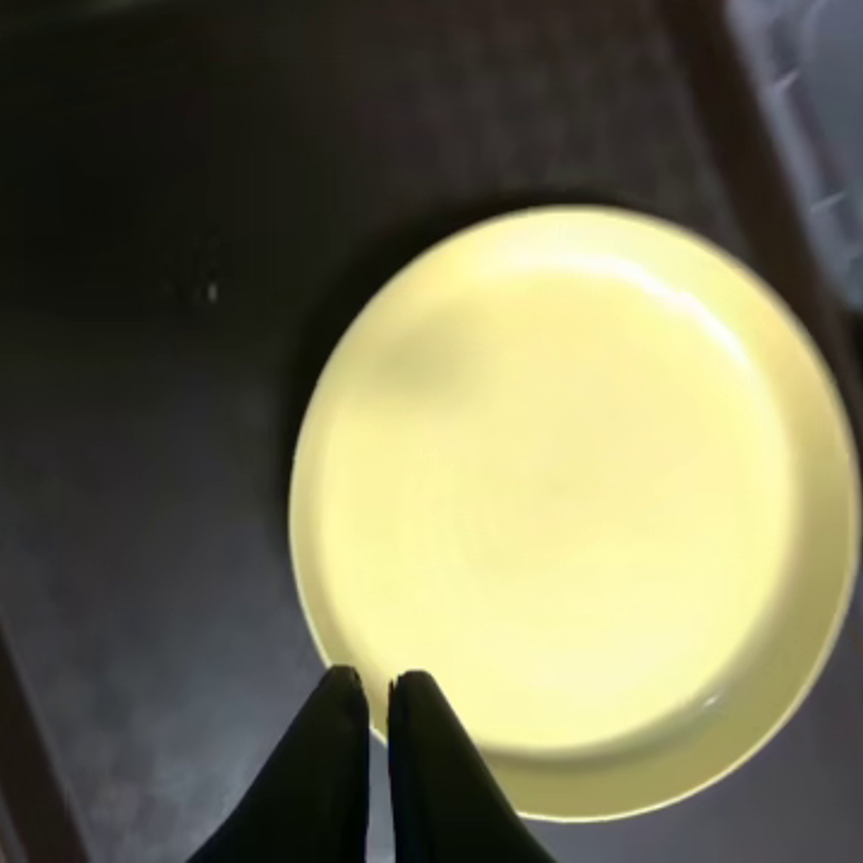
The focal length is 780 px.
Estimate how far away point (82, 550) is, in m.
0.23
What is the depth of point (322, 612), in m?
0.23
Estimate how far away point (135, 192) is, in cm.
23.3
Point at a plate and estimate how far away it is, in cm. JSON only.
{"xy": [574, 490], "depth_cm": 25.4}
